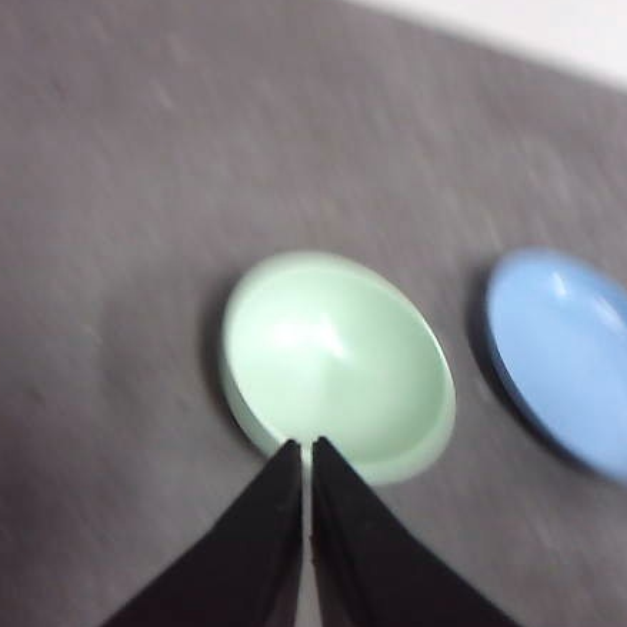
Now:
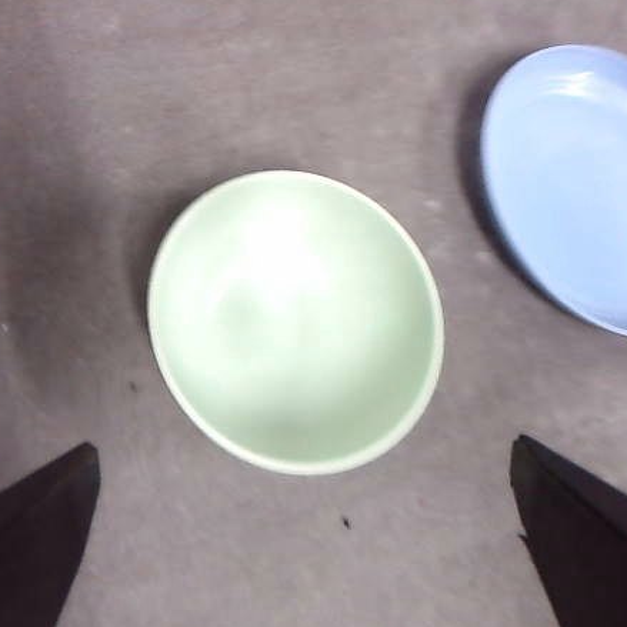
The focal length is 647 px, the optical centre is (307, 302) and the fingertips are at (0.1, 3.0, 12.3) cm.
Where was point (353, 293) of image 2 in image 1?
[378, 373]
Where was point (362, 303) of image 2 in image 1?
[385, 381]
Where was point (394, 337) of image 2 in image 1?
[410, 407]
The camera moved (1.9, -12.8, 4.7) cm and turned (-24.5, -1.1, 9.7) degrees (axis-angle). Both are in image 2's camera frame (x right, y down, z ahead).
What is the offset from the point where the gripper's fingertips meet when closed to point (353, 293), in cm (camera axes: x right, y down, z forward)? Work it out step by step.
Match in image 1: (378, 373)
Lens distortion: small
Without the rotation = (378, 373) rotated by (24.5, 1.1, -9.7) degrees = (382, 75)
Disparity in y = 75 − 293 = -218 px
Pixels from centre = 75 − 302 = -227 px
Depth = (focal length × move down − pixels from centre × move ahead) ÷ disparity = (647 × (-12.8) − (-227) × 4.7) ÷ (-218) = (-8281.6 − (-1066.9)) ÷ (-218) = -7214.7 ÷ (-218) = 33.1 cm
Right of the camera = (x − centre x) × depth ÷ focal length = (353 − 307) × 33.1 ÷ 647 = 2.4 cm
Down from the camera = (y − centre y) × depth ÷ focal length = (293 − 302) × 33.1 ÷ 647 = -0.5 cm
From the fingertips = (right, down, depth) − fingertips = (2.4, -0.5, 33.1) − (0.1, 3.0, 12.3) = (2.3, -3.5, 20.8) cm
Between the fingers? no
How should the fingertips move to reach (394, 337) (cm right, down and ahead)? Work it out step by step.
Match in image 1: (410, 407)
Lens distortion: small
Without the rotation = (410, 407) rotated by (24.5, 1.1, -9.7) degrees = (419, 105)
Disparity in y = 105 − 337 = -232 px
Pixels from centre = 105 − 302 = -197 px
Depth = (focal length × move down − pixels from centre × move ahead) ÷ disparity = (647 × (-12.8) − (-197) × 4.7) ÷ (-232) = (-8281.6 − (-925.9)) ÷ (-232) = -7355.7 ÷ (-232) = 31.7 cm
Right of the camera = (x − centre x) × depth ÷ focal length = (394 − 307) × 31.7 ÷ 647 = 4.3 cm
Down from the camera = (y − centre y) × depth ÷ focal length = (337 − 302) × 31.7 ÷ 647 = 1.7 cm
From the fingertips = (right, down, depth) − fingertips = (4.3, 1.7, 31.7) − (0.1, 3.0, 12.3) = (4.2, -1.3, 19.4) cm
Between the fingers? no
